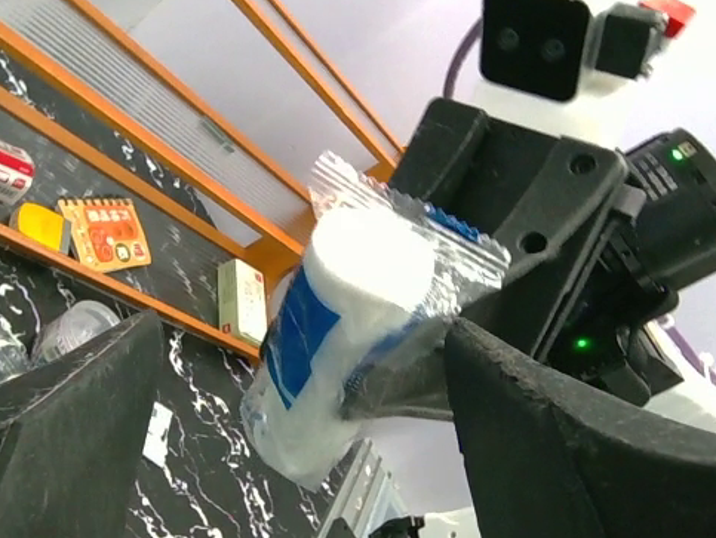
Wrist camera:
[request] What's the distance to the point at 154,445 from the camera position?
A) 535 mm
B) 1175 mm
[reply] A)
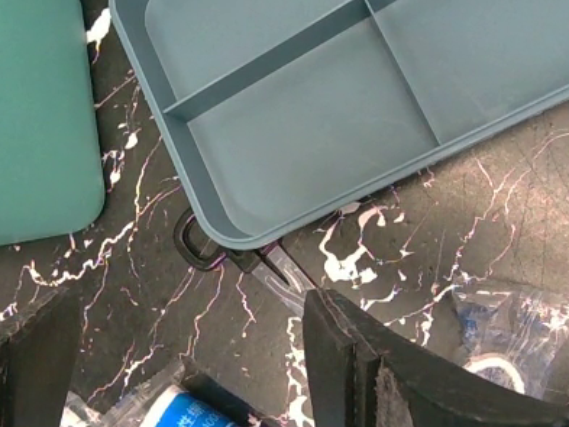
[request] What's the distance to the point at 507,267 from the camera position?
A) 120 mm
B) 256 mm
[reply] B)
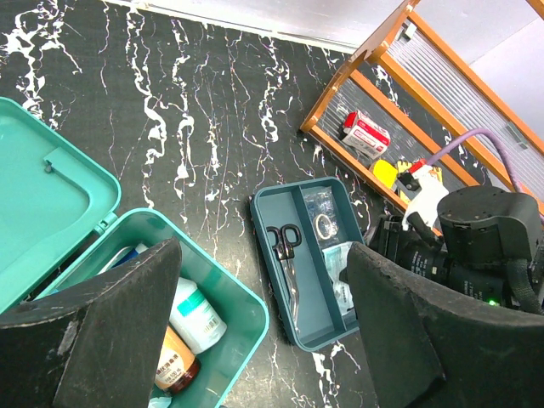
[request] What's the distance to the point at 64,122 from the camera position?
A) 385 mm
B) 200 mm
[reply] A)
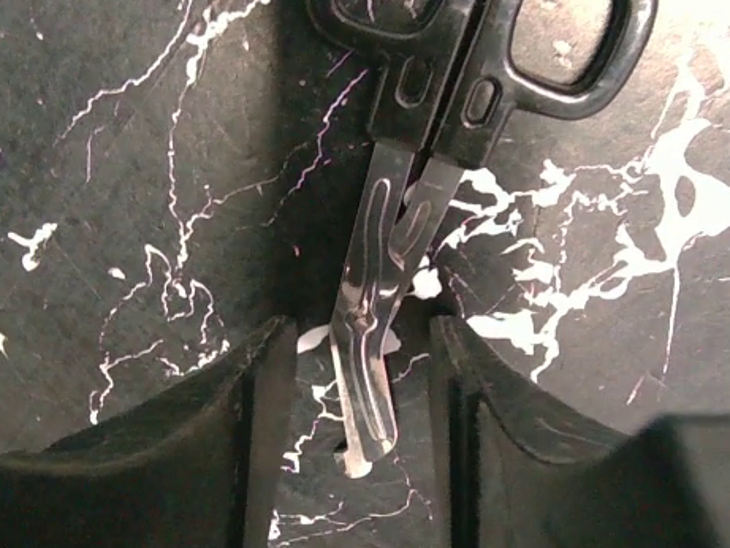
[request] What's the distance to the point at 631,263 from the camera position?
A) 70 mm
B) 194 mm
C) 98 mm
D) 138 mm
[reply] D)
